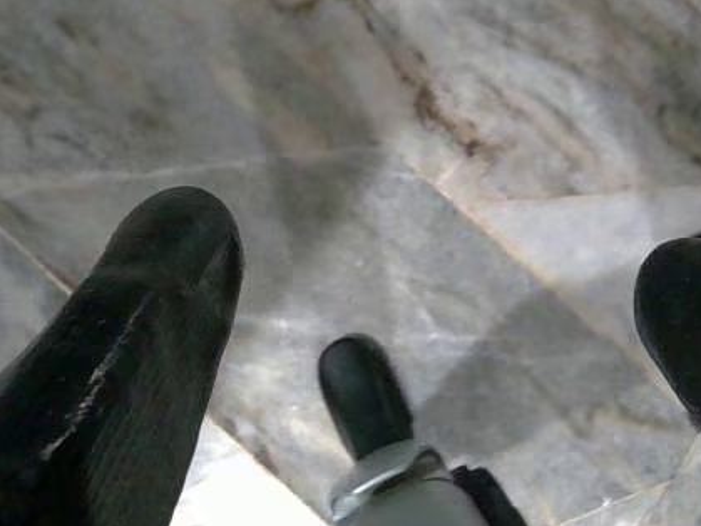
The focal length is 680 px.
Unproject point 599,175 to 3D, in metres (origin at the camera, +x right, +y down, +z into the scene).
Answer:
(0.245, -0.085, 0.648)

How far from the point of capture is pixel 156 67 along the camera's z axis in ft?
2.17

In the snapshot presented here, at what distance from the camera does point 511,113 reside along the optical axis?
0.65 meters

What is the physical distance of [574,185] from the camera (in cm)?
64.8

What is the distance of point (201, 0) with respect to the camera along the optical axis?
25.91 inches

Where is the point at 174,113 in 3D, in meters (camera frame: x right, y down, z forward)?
(-0.168, -0.144, 0.662)

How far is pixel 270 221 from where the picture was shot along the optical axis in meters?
0.66

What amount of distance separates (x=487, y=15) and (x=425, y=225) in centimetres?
21.6

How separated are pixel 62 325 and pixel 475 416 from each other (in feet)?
2.04

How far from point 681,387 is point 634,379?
2.013 feet

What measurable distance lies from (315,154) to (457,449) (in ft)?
1.03

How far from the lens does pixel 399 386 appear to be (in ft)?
2.16

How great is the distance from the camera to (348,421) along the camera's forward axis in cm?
62.5

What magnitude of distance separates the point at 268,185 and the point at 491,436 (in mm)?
321

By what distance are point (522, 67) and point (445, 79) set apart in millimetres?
77

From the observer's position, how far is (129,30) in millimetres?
662

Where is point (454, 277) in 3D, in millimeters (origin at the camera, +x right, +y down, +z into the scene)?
(101, 15, 654)

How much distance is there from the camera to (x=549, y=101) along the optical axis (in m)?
0.65
